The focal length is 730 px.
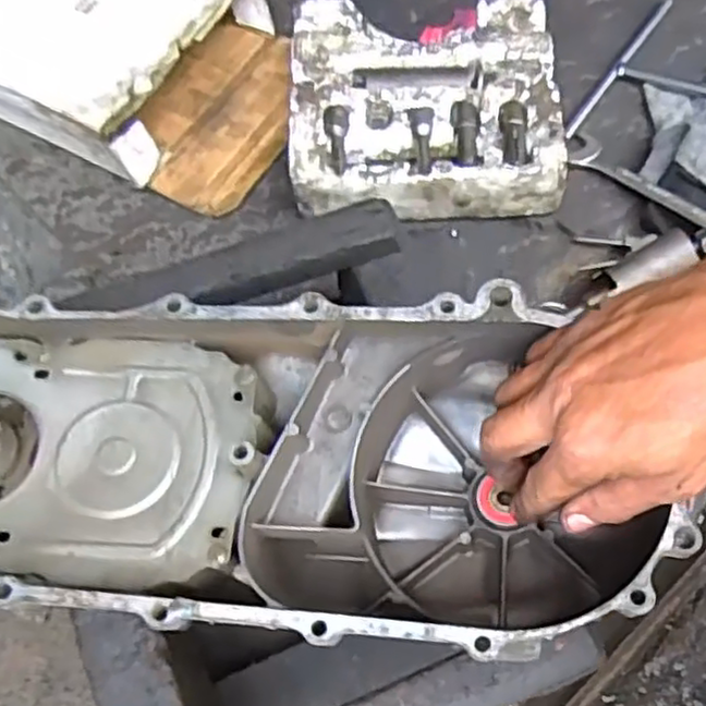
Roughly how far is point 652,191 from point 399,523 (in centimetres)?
37.8

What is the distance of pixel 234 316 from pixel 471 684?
214 mm

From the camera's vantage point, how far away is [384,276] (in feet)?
1.56

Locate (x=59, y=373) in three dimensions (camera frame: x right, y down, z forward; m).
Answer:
(-0.144, 0.014, 0.401)

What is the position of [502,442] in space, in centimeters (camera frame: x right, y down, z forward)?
(6.9, 4.1, 32.6)

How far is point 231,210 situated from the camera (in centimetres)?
66.1

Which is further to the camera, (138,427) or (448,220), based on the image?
(448,220)

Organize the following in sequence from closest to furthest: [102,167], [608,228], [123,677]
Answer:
[123,677] → [608,228] → [102,167]

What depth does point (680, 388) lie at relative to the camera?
26.4 centimetres

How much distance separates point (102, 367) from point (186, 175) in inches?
12.65

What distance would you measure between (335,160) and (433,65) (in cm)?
11.9

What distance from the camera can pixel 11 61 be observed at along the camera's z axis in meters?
0.68

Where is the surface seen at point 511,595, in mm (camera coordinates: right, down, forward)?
(80, 123, 352)

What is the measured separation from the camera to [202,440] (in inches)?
14.68

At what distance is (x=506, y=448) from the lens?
328mm

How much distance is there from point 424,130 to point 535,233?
12.0cm

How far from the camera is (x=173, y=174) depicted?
684 mm

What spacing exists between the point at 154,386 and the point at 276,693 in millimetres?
206

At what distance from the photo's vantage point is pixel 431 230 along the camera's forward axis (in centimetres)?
63.0

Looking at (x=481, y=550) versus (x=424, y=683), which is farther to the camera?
(x=481, y=550)

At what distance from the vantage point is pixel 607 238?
1.995ft

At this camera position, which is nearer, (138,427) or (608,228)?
(138,427)

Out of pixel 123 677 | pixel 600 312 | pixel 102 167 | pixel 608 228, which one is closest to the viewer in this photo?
pixel 600 312
